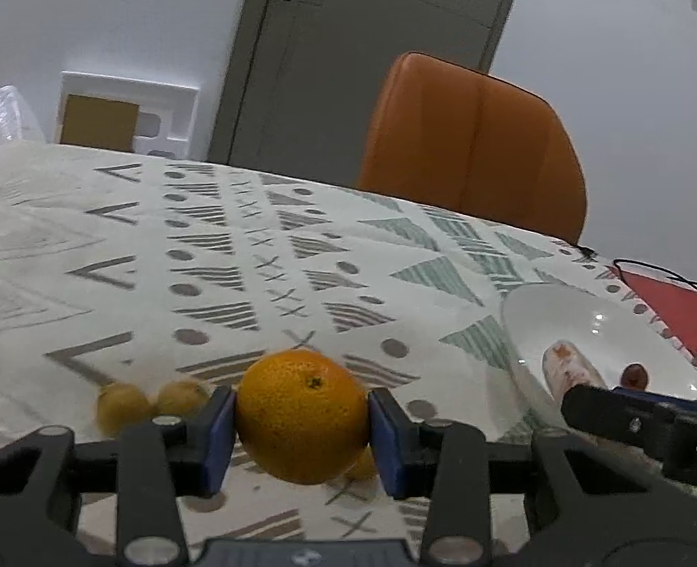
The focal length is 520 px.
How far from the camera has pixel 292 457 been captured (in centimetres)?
13.3

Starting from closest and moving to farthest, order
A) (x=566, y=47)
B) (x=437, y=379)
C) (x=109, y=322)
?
(x=109, y=322) → (x=437, y=379) → (x=566, y=47)

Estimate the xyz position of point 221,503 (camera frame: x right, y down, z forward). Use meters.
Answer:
(-0.051, 0.091, 0.197)

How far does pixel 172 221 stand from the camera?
0.38 m

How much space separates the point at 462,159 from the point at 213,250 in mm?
601

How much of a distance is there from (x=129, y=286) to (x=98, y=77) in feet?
4.73

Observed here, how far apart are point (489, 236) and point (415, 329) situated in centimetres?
26.0

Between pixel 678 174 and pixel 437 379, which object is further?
pixel 678 174

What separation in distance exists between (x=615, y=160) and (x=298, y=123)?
1.01m

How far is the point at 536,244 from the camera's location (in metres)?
0.60

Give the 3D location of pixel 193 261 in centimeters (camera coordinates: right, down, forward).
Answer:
(-10.4, -1.5, 33.8)

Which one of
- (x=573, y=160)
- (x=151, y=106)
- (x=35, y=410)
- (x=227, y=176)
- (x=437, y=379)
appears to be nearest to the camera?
(x=35, y=410)

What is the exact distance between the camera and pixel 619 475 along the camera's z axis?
0.08 meters

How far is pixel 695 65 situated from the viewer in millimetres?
921

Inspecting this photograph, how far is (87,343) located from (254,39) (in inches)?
59.33

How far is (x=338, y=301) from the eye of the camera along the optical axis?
33.8 cm

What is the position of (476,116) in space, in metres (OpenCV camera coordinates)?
(0.224, -0.285, 0.847)

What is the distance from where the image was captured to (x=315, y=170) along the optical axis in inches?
70.16

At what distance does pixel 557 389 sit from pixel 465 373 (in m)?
0.11

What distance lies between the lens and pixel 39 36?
4.256 ft

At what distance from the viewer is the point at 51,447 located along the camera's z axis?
0.08 metres

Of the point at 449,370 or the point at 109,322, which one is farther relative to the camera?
the point at 449,370

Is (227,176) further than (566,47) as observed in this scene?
No
